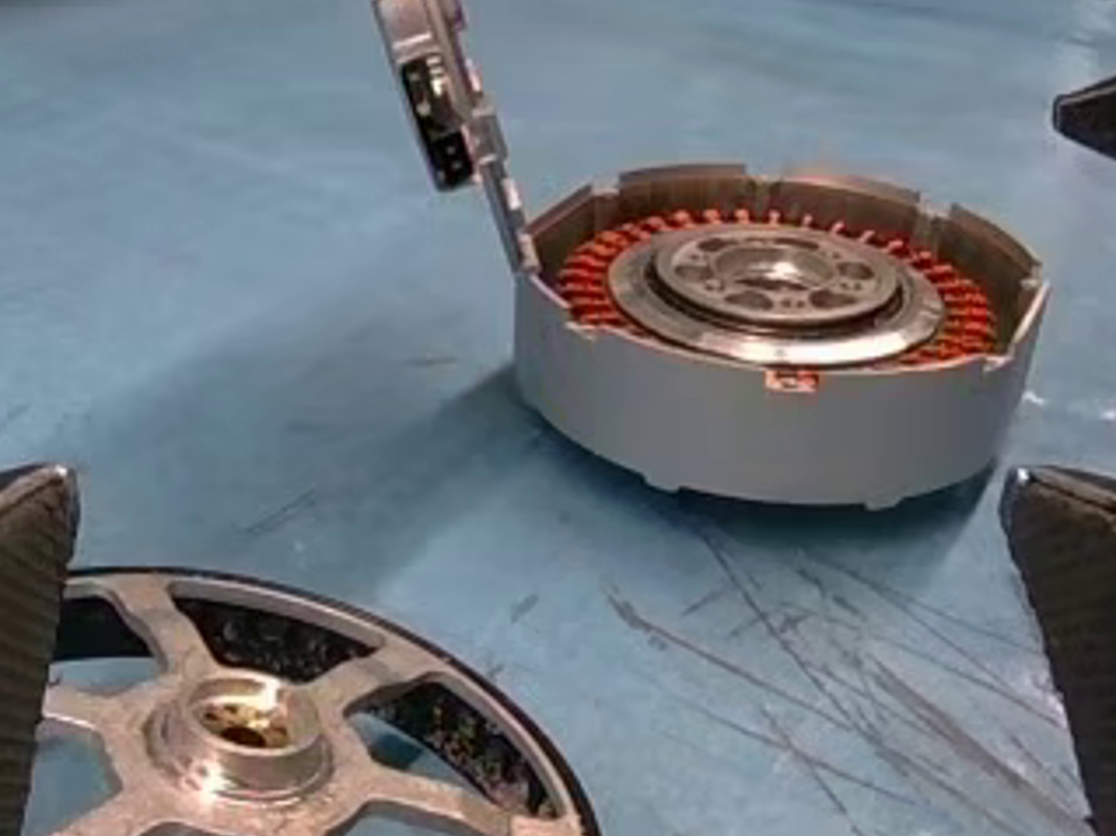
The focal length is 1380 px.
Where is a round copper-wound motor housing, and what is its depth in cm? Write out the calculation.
Position in the image: (858, 390)
Edge pixels: (516, 310), (1027, 360)
Size in pixels = sqrt((1027 - 516)^2 + (360 - 310)^2) = 513 px
True size ≈ 8.5 cm
Distance = focal length * true size / size in pixels = 1380 * 8.5 / 513 = 22.9 cm
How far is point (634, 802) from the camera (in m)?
0.179
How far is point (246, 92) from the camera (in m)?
0.428
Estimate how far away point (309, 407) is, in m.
0.265
